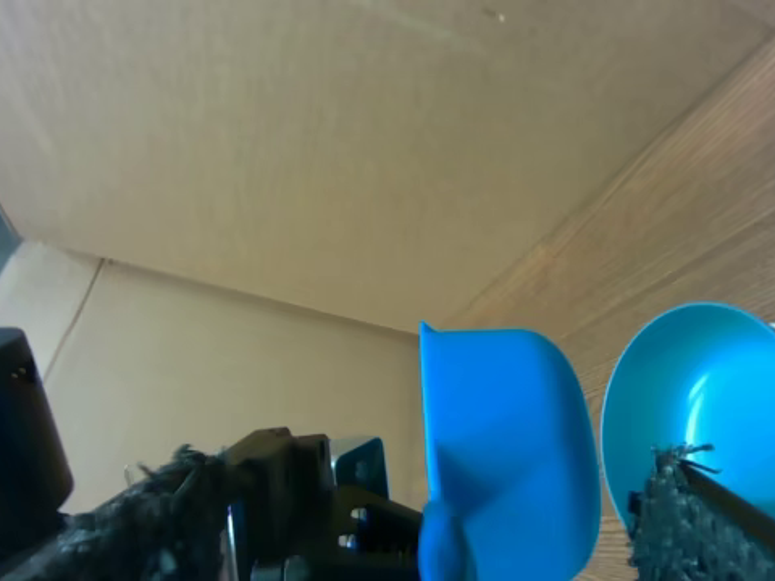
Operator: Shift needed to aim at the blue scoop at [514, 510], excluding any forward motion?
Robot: 1.9 centimeters to the right, 3.8 centimeters down.
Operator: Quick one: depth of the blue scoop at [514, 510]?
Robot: About 13.6 centimeters.
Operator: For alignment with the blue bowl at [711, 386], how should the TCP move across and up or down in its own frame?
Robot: 19.8 centimeters to the right, 15.4 centimeters down.
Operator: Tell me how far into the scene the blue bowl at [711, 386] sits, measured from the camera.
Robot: About 38.2 centimeters.
